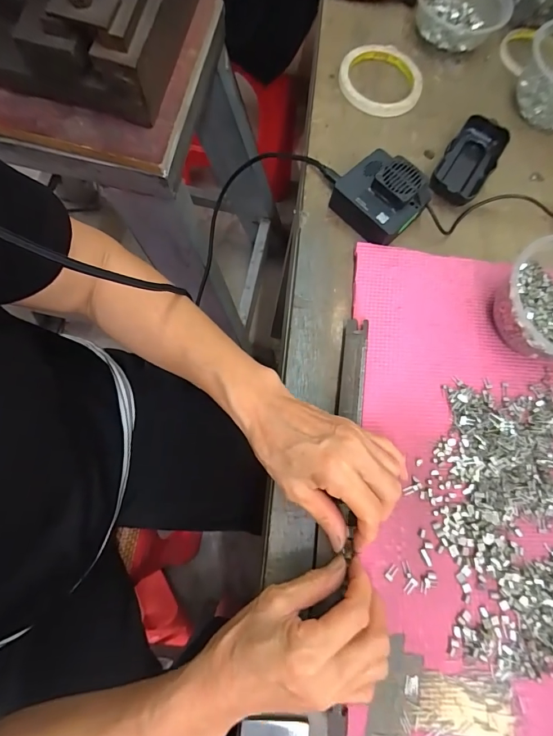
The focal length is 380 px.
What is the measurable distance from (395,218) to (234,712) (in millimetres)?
406

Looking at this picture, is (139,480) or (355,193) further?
(139,480)

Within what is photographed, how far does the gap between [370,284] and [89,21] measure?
1.214 ft

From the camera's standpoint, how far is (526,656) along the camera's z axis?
1.008 feet

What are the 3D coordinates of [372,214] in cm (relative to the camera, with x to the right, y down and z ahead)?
(9.3, -14.9, 36.3)

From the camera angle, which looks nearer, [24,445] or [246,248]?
[24,445]

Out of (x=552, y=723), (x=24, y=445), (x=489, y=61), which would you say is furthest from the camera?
(x=489, y=61)

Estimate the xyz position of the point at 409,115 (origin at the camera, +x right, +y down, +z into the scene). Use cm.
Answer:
(15.5, -29.4, 42.8)

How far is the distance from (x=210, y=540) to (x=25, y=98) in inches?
35.89

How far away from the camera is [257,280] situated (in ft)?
3.131

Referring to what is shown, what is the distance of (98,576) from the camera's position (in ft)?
1.697

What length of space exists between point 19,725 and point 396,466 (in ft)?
1.044

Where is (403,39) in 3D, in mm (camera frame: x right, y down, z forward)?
(158, -407, 451)

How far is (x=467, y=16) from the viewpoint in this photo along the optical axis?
441 millimetres

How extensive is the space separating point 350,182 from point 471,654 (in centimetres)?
41.4

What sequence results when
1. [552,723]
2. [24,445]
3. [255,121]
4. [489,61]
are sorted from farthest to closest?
[255,121]
[489,61]
[552,723]
[24,445]

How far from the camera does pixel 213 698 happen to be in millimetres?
249

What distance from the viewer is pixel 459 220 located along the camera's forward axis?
0.404 meters

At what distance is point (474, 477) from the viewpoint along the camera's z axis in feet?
1.088

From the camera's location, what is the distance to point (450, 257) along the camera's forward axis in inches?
15.02

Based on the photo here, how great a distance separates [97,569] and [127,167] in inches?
20.15

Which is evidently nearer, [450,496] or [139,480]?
[450,496]

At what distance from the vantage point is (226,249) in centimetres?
113.1
